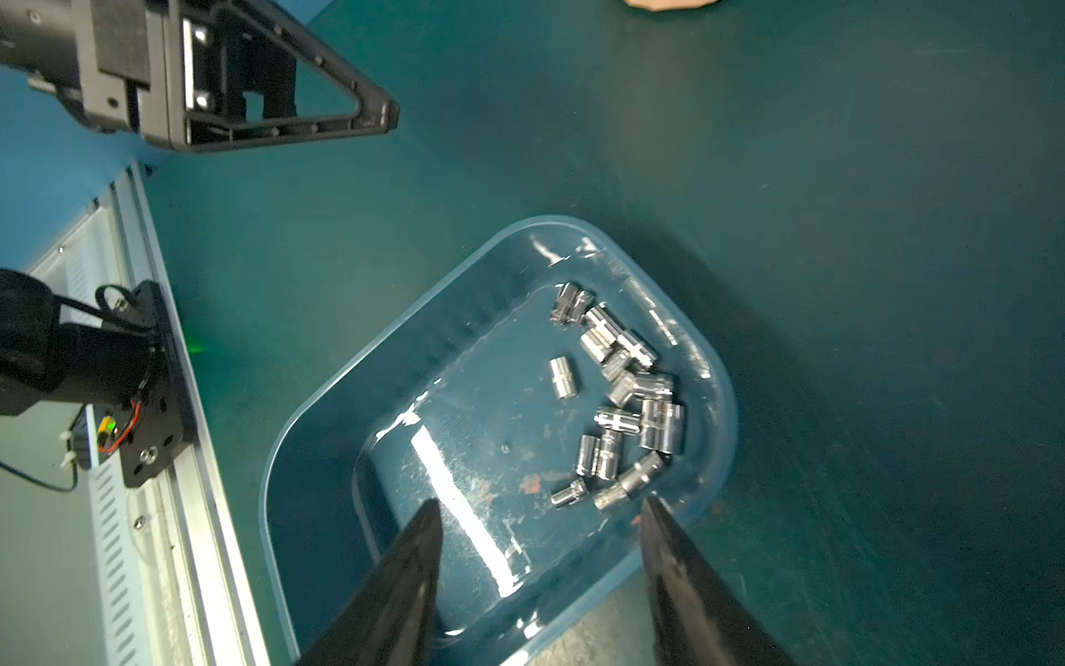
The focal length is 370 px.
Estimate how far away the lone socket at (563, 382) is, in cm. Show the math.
Physical size ≈ 2.5 cm
Endpoints: (557, 357), (567, 397)
Apparent size = √((567 - 557)² + (397 - 357)²) = 41 px
Distance from the camera = focal length × physical size / apparent size = 370 × 2.5 / 41 = 22.6 cm
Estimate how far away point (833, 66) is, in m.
0.27
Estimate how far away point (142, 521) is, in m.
0.32
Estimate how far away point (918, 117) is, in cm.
24.0
